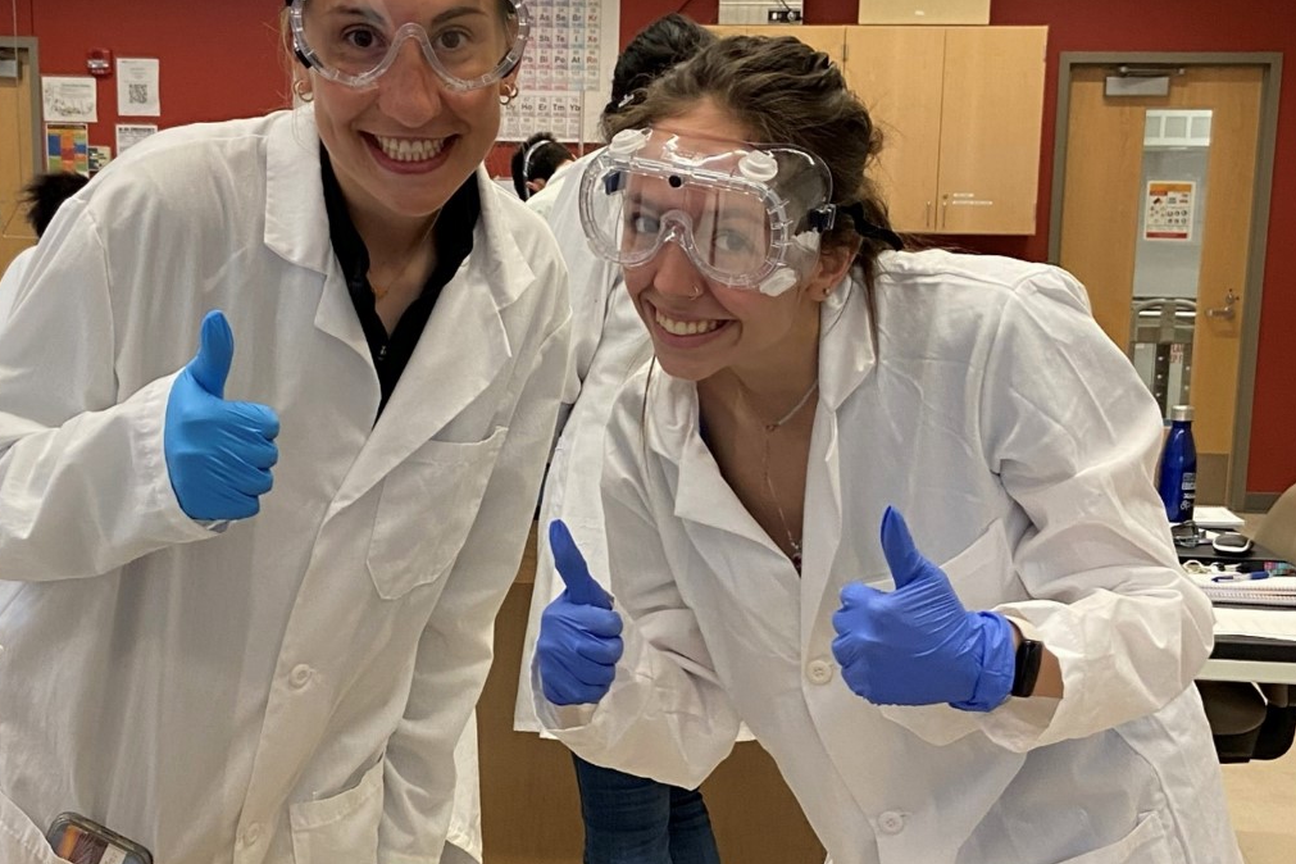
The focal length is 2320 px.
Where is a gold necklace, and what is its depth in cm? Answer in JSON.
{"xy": [765, 460], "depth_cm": 147.2}
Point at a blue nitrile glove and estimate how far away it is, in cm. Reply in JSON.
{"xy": [217, 435], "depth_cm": 127.4}
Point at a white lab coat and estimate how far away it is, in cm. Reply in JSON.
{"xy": [1017, 774], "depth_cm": 138.6}
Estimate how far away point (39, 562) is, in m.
1.359
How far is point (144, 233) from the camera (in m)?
1.382
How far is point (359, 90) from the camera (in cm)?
135.3
